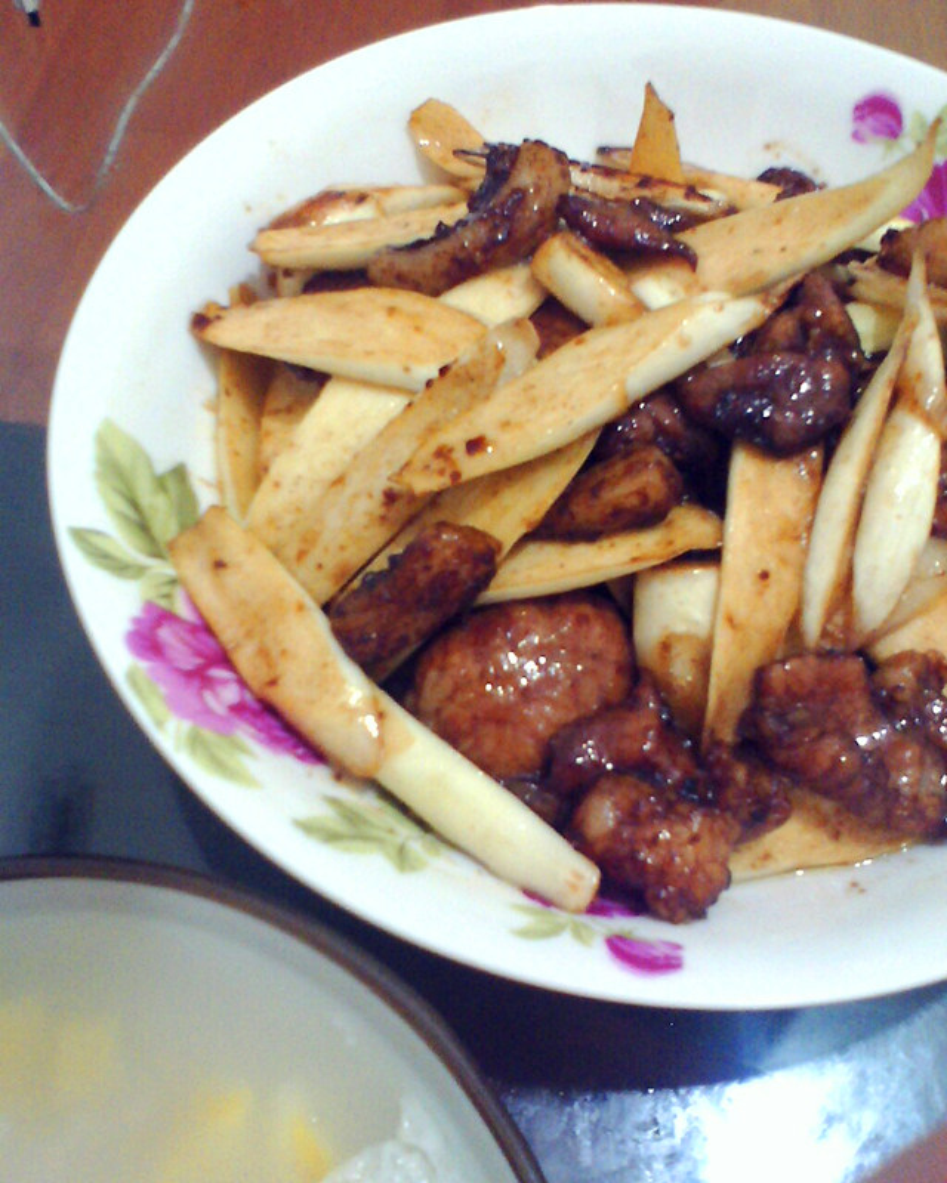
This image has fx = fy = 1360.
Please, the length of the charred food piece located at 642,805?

0.044 m

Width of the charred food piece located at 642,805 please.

0.028 m

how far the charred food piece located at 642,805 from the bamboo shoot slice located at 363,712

0.057 m

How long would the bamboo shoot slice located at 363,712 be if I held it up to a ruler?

0.104 m

